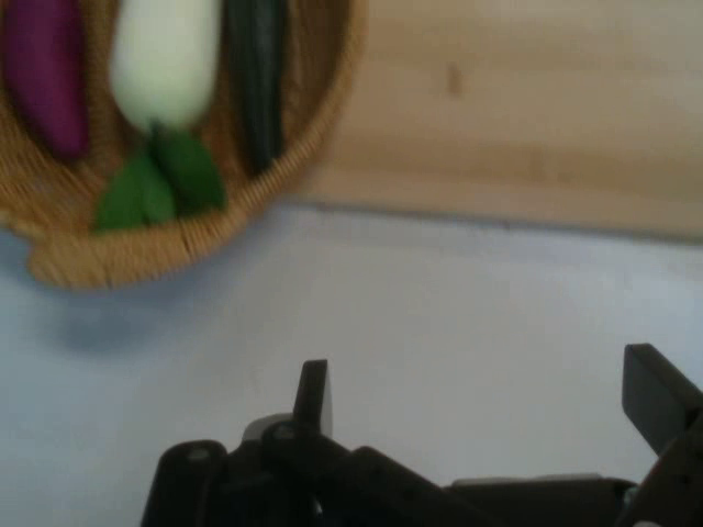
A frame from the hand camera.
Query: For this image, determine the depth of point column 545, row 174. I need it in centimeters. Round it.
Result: 46 cm.
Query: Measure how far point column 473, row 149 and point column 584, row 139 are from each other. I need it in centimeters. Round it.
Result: 8 cm.
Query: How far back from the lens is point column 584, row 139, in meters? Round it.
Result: 0.46 m.
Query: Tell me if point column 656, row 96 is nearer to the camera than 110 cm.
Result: Yes.
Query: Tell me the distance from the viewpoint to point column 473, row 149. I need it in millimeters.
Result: 463 mm.
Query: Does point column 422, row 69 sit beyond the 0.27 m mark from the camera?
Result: Yes.
